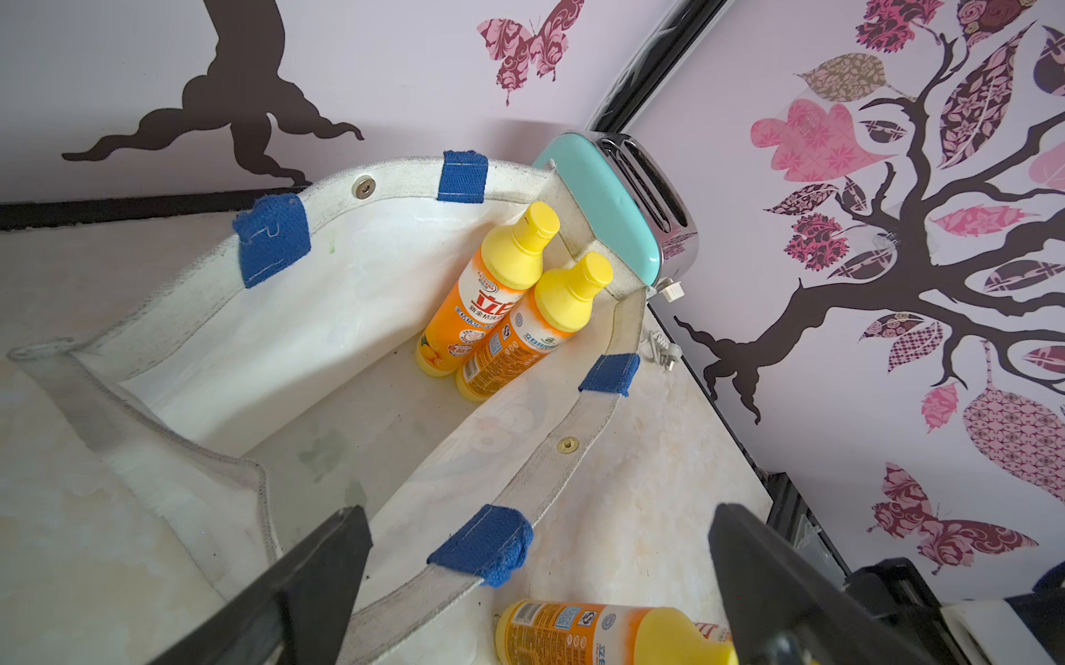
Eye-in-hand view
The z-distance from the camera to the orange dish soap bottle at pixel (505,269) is 29.3 centimetres.
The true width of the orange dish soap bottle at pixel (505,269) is 5.1 centimetres.
